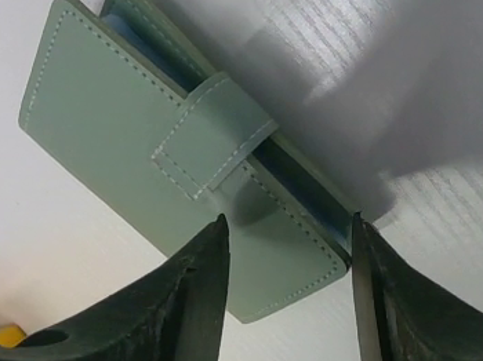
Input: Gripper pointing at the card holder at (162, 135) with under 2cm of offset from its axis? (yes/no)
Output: No.
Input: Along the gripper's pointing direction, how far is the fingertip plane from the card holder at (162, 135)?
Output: 0.8in.
